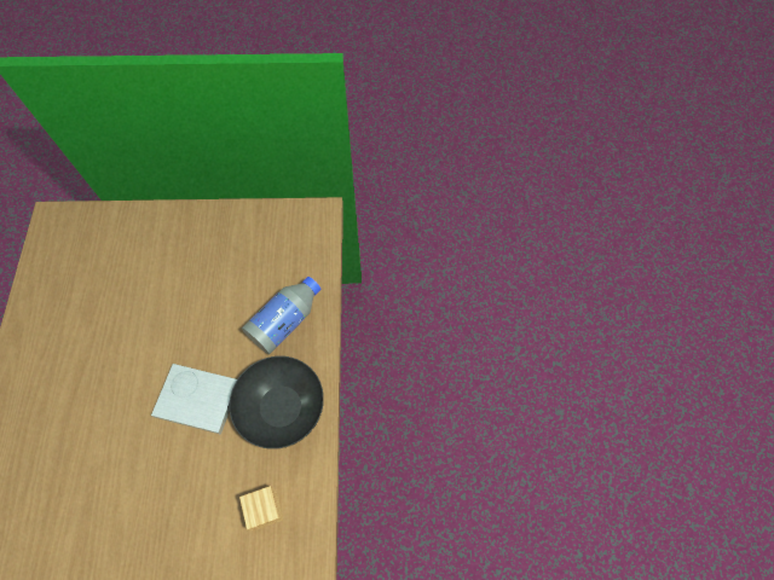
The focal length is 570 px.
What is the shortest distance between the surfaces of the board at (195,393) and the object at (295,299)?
About 58 millimetres.
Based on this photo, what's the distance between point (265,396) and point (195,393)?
About 103 millimetres.
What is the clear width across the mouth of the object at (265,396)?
About 133 millimetres.
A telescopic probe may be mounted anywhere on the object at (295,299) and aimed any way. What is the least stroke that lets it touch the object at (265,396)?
About 9 millimetres.
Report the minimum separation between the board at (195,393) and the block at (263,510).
About 102 millimetres.
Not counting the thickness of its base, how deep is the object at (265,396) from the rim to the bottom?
About 34 millimetres.
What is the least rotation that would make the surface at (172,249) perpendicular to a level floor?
About 90°.
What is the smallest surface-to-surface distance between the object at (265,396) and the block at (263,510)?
About 50 millimetres.
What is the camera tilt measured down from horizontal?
About 65°.
